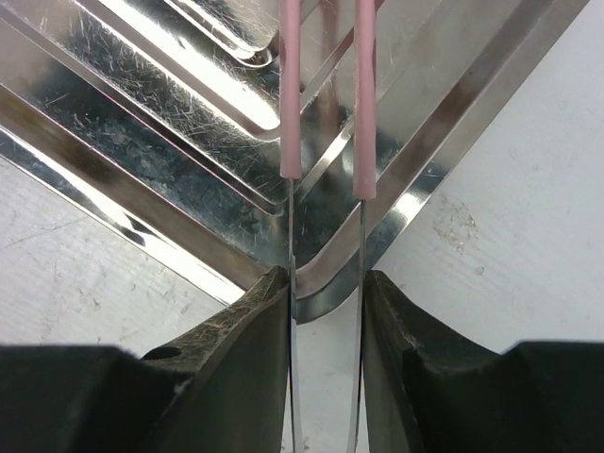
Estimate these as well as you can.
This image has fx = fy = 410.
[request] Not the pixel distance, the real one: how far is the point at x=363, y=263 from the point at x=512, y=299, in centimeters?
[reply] Straight line: 8.0 cm.
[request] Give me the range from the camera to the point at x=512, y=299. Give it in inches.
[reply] It's about 7.6 in away.
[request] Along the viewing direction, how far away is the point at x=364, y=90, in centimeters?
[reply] Around 11.5 cm.
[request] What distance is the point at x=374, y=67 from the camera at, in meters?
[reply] Approximately 0.115 m.
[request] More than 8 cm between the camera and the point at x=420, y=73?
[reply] Yes.
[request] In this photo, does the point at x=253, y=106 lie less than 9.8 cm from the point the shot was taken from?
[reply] No.
